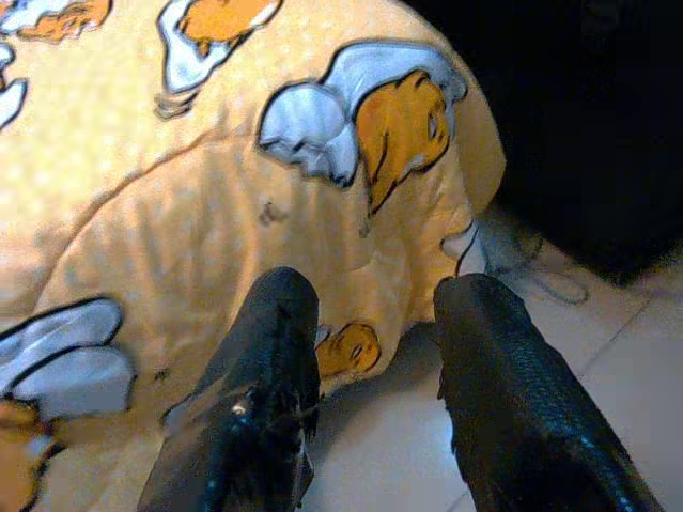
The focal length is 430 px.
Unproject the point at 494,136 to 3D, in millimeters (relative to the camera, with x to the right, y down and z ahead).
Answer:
(216, -169, 607)

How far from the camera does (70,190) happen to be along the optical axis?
354 millimetres

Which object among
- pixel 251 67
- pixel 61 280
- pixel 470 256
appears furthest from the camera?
pixel 470 256

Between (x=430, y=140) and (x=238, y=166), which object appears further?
(x=430, y=140)

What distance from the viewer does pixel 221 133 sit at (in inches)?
15.41

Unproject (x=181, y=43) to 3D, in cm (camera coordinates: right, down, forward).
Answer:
(-16.8, -22.3, 44.8)

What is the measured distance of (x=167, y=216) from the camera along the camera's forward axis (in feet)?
1.237

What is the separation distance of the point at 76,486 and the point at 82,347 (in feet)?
0.395

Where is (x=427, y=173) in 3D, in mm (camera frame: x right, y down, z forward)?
(101, -97, 510)

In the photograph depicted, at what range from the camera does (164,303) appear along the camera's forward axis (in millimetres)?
397

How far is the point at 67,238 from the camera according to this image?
35.1 cm

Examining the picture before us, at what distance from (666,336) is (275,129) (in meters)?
0.827

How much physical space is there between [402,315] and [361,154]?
25.4cm

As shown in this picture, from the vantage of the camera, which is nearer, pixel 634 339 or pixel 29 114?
pixel 29 114

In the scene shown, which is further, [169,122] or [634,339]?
[634,339]

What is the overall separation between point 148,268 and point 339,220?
19.2cm

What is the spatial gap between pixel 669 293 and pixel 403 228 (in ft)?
2.142

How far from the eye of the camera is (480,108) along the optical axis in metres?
0.559

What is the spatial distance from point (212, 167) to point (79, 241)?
0.125m

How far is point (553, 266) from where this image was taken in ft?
3.005

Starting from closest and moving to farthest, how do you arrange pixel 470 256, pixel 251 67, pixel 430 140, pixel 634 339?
pixel 251 67, pixel 430 140, pixel 470 256, pixel 634 339

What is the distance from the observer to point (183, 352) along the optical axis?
1.414 ft

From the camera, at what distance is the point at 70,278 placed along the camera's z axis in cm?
35.6
